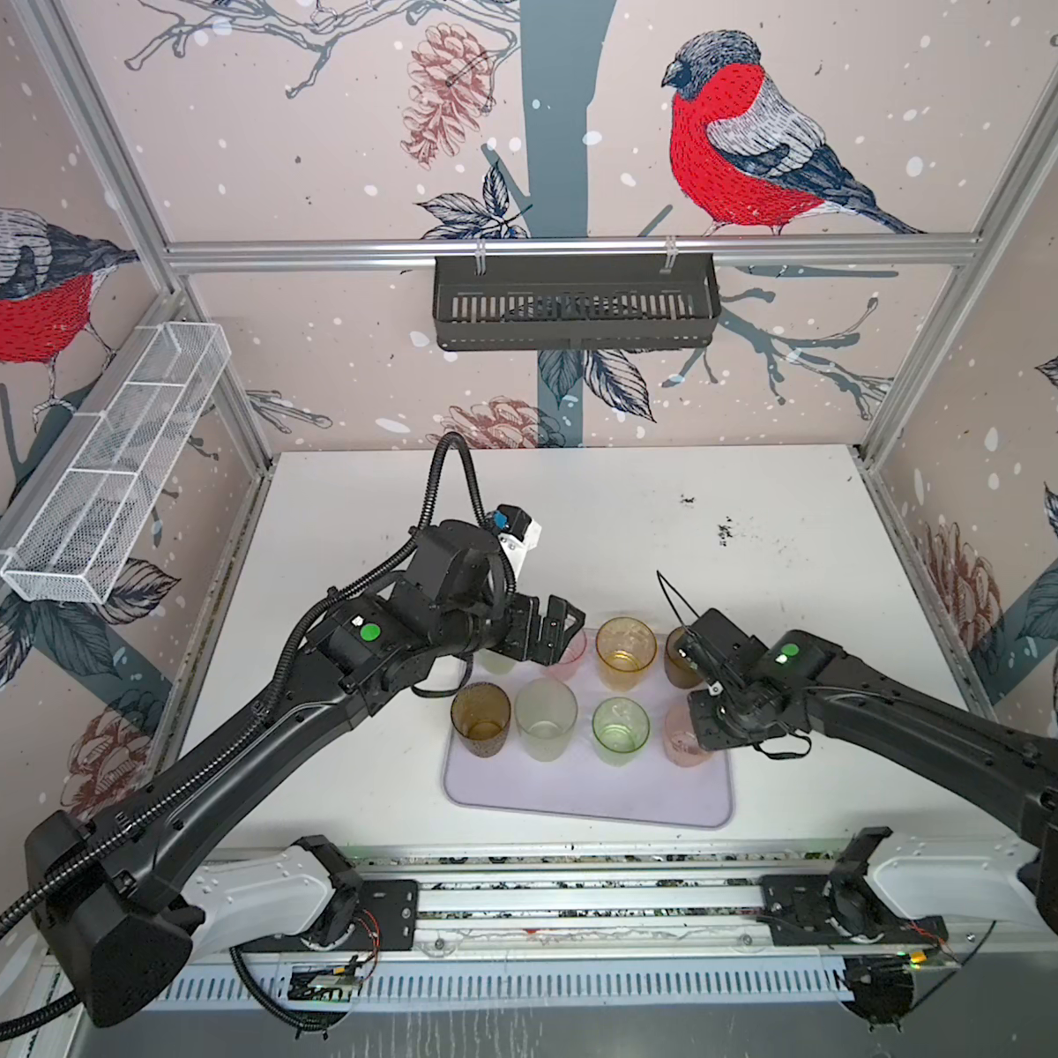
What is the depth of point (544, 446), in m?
1.251
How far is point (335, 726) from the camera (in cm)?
46.9
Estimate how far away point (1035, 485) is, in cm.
83.0
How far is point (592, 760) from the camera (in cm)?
86.2
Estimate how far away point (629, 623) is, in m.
0.888
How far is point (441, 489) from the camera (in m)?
0.547
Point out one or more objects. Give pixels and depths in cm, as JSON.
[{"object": "tall pale green glass", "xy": [545, 708], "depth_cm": 81.6}, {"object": "pink faceted glass", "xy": [578, 648], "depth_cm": 88.0}, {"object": "pale green short glass", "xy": [494, 662], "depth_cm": 93.9}, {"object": "small bright green glass", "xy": [621, 726], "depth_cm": 87.4}, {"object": "yellow faceted glass", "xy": [622, 650], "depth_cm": 94.1}, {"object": "olive amber textured glass", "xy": [481, 715], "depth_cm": 85.4}]
